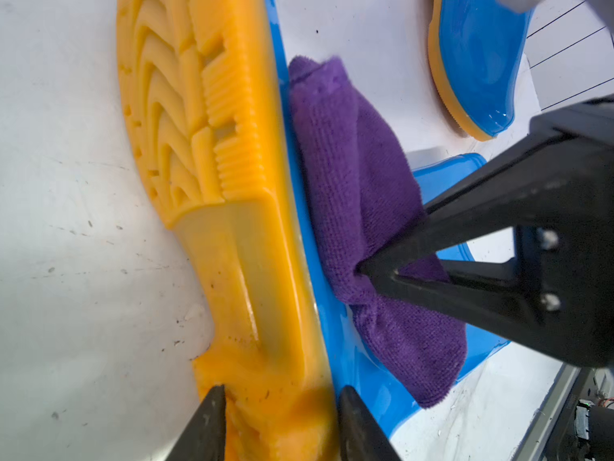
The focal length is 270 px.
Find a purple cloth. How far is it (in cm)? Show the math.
Pixel: (349, 189)
Opposite edges: (316, 63), (430, 406)
Size in pixels = √((430 − 316)² + (406 − 63)²) = 361 px
Actual size ≈ 13.4 cm
Depth = focal length × actual size / size in pixels = 270 × 13.4 / 361 = 10.0 cm
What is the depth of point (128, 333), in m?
0.114
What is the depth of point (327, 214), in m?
0.094
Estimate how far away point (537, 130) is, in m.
0.103
